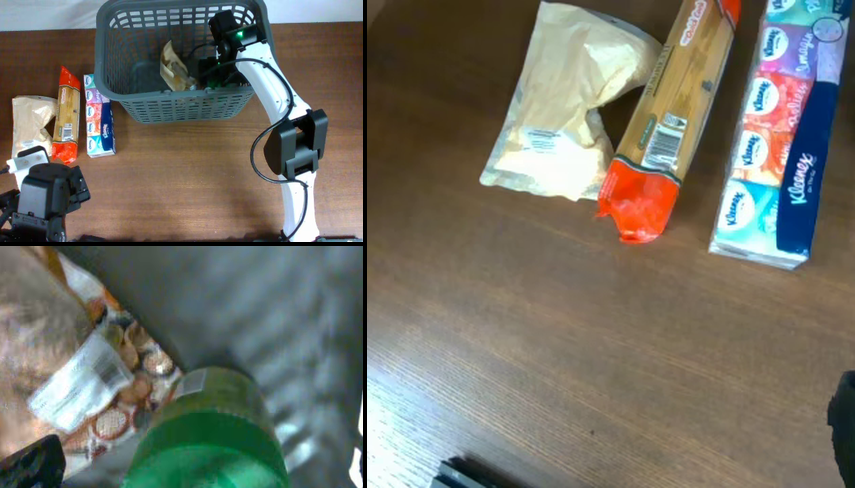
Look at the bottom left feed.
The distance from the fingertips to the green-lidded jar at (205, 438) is 0.006 meters.
